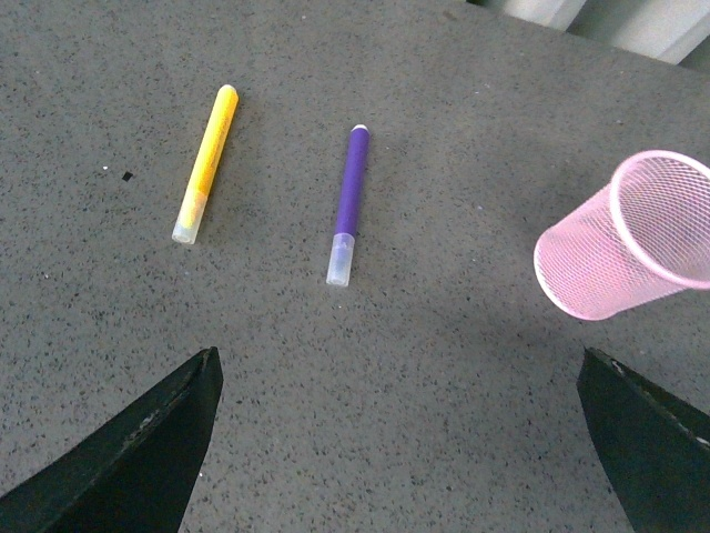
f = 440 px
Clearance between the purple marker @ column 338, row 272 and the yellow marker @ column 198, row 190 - 8.8 cm
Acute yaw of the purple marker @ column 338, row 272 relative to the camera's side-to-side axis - 83 degrees
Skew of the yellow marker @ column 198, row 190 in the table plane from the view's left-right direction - 81 degrees
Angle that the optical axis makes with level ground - 66 degrees
